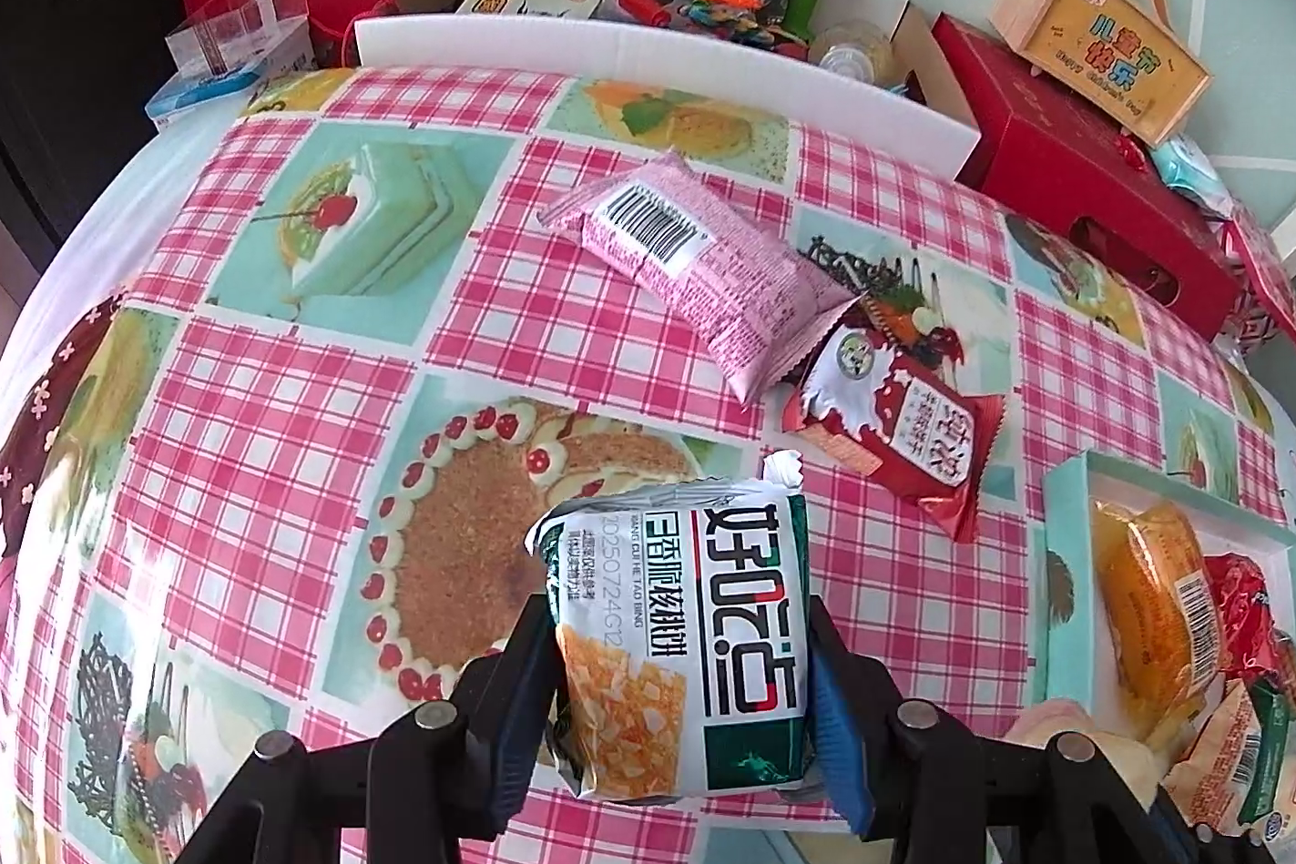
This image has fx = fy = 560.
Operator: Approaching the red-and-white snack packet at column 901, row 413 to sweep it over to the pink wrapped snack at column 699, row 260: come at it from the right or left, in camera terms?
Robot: right
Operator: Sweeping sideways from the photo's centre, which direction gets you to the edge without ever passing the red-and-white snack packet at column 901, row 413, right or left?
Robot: left
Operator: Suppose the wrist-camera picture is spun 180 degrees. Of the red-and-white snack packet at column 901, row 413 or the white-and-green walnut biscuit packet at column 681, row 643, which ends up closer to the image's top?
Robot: the white-and-green walnut biscuit packet
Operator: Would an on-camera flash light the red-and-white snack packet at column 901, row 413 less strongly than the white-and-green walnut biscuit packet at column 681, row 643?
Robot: yes
